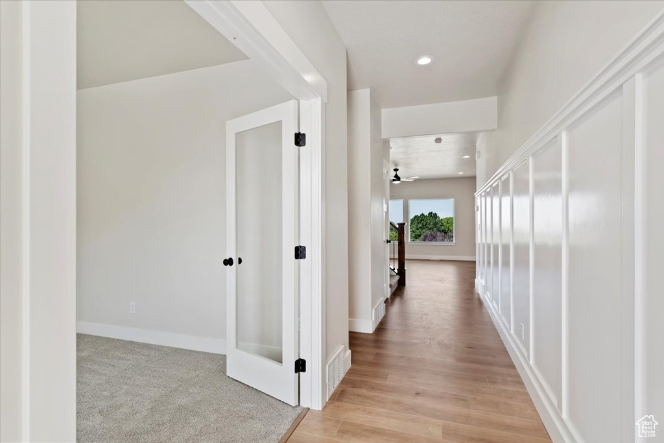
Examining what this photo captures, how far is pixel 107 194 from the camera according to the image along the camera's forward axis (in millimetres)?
3508

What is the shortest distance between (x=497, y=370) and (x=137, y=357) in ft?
10.2

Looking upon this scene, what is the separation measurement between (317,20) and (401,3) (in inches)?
24.7

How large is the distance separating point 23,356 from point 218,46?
110 inches

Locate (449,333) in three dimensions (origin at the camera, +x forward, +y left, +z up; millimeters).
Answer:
(3666, -1301, -1247)

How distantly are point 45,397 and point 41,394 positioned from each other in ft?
0.04

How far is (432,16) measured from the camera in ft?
8.20

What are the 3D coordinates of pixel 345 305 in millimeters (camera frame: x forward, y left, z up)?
(2768, -117, -708)

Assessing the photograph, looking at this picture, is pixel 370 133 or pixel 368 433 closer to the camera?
pixel 368 433

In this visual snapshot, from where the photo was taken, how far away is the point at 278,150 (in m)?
2.34

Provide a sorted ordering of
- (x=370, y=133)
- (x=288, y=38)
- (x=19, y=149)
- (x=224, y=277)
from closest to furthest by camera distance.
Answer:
(x=19, y=149), (x=288, y=38), (x=224, y=277), (x=370, y=133)

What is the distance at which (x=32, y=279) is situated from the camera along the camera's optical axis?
2.18 feet

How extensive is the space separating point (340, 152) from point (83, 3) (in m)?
2.03

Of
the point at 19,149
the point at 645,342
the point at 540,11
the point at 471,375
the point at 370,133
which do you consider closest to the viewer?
the point at 19,149

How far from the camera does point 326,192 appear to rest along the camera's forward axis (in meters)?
2.28

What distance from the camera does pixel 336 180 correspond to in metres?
2.52

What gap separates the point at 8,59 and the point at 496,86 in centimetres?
423

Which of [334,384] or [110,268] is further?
[110,268]

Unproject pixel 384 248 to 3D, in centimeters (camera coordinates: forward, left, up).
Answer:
(496, -79, -40)

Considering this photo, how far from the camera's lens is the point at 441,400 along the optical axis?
7.41 ft

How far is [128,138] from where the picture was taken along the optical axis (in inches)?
136

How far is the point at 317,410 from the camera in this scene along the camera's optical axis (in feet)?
6.95

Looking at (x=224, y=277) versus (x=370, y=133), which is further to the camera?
(x=370, y=133)
